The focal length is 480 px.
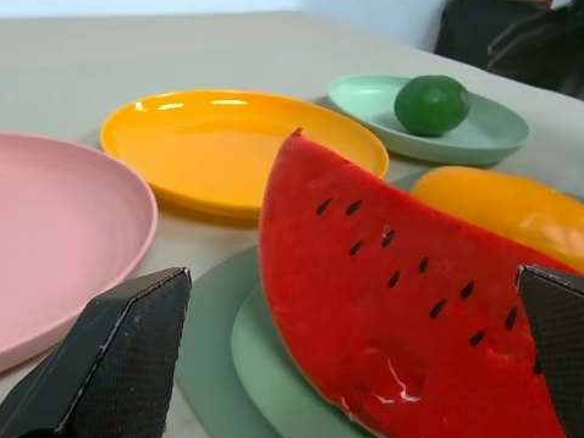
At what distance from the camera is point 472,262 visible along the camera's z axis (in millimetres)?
144

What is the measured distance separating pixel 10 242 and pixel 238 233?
0.11 meters

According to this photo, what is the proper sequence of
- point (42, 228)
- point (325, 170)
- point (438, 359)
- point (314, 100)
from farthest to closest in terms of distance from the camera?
point (314, 100) → point (42, 228) → point (325, 170) → point (438, 359)

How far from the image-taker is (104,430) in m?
0.06

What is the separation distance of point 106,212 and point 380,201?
155 mm

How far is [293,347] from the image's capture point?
0.572 feet

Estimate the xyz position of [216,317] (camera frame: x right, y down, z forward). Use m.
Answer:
(-0.031, 0.042, 0.203)

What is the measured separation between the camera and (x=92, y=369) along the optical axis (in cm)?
6.2

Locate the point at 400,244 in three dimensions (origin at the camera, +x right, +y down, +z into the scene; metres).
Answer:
(0.036, 0.009, 0.160)

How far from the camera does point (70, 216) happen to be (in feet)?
0.84

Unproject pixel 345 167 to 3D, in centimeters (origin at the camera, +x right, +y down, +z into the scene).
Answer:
(2.0, -1.9, 17.9)

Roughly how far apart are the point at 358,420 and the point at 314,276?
52 mm

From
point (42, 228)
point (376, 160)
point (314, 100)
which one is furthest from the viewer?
point (314, 100)

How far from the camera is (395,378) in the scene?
0.15 metres

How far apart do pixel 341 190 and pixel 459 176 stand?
9.8 cm

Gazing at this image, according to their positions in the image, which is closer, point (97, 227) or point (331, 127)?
point (97, 227)

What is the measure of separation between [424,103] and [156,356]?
376 mm

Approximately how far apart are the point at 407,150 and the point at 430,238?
0.777 ft

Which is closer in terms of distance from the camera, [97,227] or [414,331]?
[414,331]

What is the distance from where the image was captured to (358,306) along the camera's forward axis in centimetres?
16.4

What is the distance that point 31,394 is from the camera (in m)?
0.06

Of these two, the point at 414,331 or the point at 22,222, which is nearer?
the point at 414,331

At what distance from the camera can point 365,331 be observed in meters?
0.16
